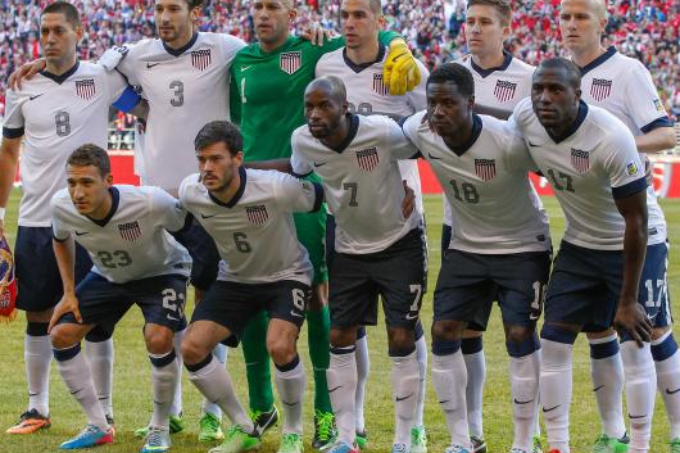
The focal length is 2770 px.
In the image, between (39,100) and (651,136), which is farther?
(39,100)

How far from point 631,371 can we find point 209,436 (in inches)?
133

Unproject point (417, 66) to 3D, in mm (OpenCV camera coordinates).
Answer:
(430, -888, 15328)

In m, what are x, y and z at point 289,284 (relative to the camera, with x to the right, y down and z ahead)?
(-0.28, 0.32, 15.31)

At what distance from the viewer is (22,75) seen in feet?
56.5

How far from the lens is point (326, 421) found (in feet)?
52.3

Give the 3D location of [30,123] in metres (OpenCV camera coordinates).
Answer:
(-1.91, -0.63, 17.10)

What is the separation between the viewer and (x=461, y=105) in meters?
13.8

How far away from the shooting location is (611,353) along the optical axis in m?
14.9

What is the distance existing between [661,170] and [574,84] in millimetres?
46684

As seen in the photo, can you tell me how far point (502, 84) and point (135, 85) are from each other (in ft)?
9.19

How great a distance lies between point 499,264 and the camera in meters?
14.2

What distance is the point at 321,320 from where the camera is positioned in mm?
16267

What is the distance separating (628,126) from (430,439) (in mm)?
2673

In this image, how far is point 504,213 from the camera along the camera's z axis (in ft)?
46.9

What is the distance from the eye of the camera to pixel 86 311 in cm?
1584

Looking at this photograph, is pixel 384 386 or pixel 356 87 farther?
pixel 384 386

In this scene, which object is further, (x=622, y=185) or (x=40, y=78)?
(x=40, y=78)

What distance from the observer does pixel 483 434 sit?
1635cm

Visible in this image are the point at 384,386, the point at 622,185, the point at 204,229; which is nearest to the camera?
the point at 622,185

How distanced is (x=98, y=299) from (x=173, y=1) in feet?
6.25

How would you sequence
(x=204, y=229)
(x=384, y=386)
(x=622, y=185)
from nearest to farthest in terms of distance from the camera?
(x=622, y=185), (x=204, y=229), (x=384, y=386)

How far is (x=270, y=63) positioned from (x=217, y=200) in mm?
1507
